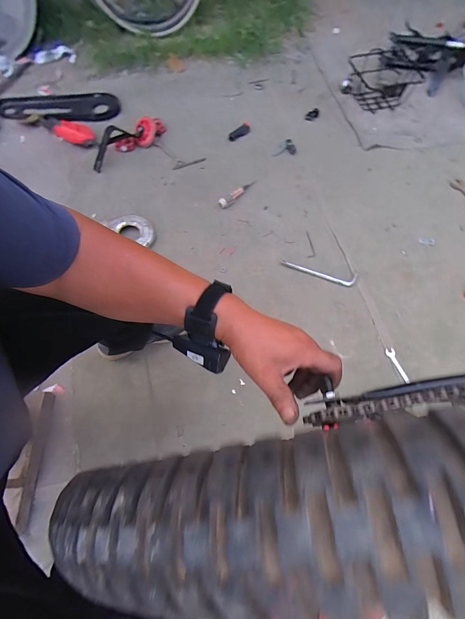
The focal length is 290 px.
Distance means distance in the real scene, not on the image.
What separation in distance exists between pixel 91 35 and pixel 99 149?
0.846 metres

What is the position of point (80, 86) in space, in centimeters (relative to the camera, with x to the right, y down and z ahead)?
(-71.2, -104.9, 151.3)

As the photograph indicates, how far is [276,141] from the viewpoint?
3.966ft

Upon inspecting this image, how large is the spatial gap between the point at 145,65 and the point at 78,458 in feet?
5.488

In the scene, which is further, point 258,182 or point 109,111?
point 109,111

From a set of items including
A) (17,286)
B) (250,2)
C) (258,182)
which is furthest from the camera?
(250,2)

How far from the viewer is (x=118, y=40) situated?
1.624m

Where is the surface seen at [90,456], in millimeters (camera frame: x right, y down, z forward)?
(-362, 382, 746)

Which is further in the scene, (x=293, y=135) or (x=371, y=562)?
(x=293, y=135)

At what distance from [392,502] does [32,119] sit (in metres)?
1.760

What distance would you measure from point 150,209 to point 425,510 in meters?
1.170

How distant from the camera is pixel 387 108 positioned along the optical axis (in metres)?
1.250

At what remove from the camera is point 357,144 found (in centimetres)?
117.5

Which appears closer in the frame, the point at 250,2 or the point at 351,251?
the point at 351,251

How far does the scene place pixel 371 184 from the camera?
1097 millimetres

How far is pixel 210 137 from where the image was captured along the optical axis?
124.0cm

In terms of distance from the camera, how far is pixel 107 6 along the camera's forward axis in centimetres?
162.3

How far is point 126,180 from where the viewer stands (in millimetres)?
1181

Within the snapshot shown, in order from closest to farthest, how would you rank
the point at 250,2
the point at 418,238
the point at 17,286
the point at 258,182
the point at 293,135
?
1. the point at 17,286
2. the point at 418,238
3. the point at 258,182
4. the point at 293,135
5. the point at 250,2

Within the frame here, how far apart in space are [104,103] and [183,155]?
1.625 ft

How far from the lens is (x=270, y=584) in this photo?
0.073m

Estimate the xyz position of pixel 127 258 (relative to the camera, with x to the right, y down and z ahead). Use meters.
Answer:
(-0.110, -0.052, 0.323)

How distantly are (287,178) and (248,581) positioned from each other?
3.922ft
